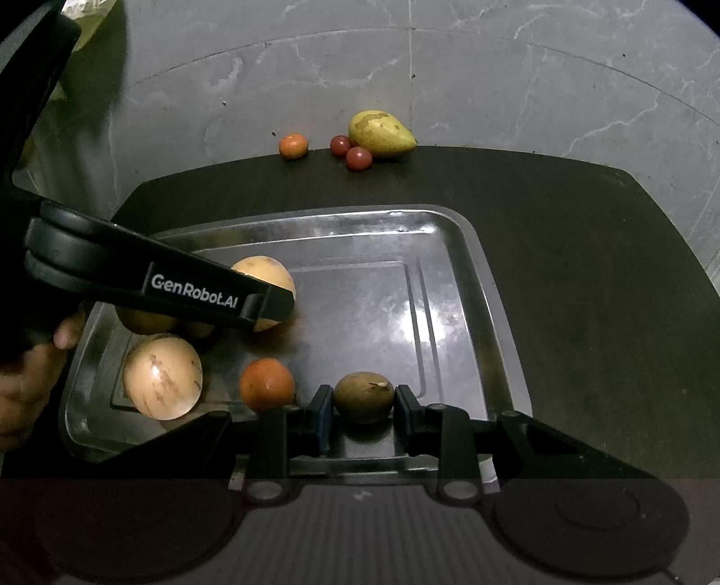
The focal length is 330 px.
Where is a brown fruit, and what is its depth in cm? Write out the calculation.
Position in the image: (363, 397)
Opposite edges: (364, 371), (364, 425)
Span in pixels = 425 − 371 = 54 px
Actual span ≈ 2.3 cm
Depth = focal length × actual span / span in pixels = 330 × 2.3 / 54 = 14.1 cm
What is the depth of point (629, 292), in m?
0.200
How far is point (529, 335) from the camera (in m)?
0.185
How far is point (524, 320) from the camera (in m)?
0.192
